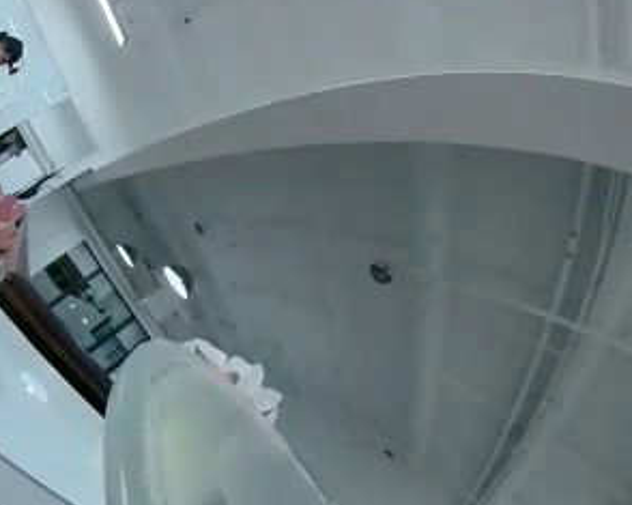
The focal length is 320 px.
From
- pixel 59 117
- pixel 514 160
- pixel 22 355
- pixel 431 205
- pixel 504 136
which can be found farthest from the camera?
pixel 59 117

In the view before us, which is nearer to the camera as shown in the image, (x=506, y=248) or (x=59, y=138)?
(x=506, y=248)

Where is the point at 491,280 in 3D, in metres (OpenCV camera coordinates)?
(1.177, 0.132, 2.129)

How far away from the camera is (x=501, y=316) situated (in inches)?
85.01

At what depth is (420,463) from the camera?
131.77 inches

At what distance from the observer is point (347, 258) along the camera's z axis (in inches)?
112.97

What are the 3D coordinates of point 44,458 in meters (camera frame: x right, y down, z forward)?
(-0.169, 0.115, 0.130)

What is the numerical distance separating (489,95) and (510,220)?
4.155 feet

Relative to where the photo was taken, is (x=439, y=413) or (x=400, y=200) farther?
(x=439, y=413)

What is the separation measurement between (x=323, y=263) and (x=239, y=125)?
5.555 feet

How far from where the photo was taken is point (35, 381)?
221 millimetres

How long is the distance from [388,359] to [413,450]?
4.547 feet

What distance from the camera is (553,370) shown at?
6.567ft

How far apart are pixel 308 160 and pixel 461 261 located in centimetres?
135.2

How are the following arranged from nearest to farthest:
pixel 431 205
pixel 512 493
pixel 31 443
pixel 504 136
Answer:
pixel 31 443 → pixel 504 136 → pixel 431 205 → pixel 512 493

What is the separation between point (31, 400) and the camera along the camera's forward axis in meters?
0.18

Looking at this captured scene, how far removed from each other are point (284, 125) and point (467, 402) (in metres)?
2.67

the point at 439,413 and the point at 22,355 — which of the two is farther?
the point at 439,413

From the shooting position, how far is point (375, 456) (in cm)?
394.7

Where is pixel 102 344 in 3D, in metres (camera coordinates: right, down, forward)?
(-4.116, 1.545, 5.281)

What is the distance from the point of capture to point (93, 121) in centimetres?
356.8

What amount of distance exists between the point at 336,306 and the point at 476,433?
1.88 m

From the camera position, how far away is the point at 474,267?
2.18 m
